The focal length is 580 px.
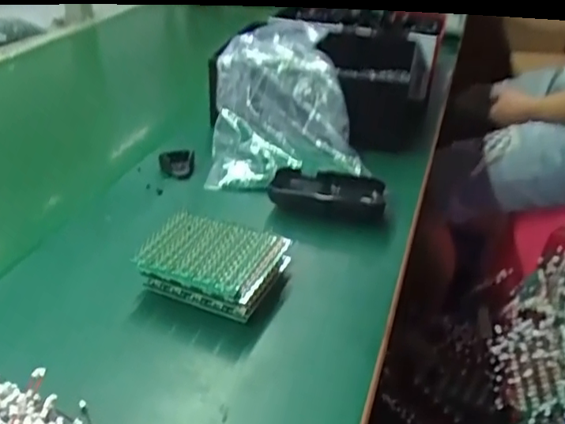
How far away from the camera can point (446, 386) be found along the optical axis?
0.810 meters

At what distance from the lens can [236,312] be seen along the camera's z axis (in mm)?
428

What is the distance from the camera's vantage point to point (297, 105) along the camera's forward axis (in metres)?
0.644

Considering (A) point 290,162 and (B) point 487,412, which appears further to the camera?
(B) point 487,412

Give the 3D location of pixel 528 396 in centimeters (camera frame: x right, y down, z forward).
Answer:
(32.1, 24.1, 76.2)

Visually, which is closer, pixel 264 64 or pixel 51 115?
pixel 264 64

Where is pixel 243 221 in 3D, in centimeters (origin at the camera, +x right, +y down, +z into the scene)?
(-4.0, 0.9, 60.2)

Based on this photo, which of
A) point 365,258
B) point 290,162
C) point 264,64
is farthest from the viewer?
point 264,64

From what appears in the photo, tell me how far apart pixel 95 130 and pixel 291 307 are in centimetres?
100.3

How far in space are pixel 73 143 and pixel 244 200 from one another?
2.860ft

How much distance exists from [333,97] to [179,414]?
15.11 inches

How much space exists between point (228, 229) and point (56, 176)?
105.9cm

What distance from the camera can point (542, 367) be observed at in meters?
0.745

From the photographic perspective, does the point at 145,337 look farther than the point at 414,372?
No

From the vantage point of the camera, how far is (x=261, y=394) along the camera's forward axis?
375 mm

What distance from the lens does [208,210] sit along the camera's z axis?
60.6 centimetres

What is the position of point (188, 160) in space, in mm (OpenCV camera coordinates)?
(-103, -57, 641)

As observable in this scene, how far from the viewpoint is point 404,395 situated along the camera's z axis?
0.856 meters

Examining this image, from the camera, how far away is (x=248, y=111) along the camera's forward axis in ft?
2.204

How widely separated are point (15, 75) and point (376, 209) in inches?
36.75

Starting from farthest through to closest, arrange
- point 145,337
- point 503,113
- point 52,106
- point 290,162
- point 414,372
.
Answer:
point 503,113 > point 52,106 > point 414,372 > point 290,162 > point 145,337

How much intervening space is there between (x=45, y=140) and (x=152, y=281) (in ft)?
3.282

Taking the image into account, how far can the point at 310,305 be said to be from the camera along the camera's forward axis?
1.491ft
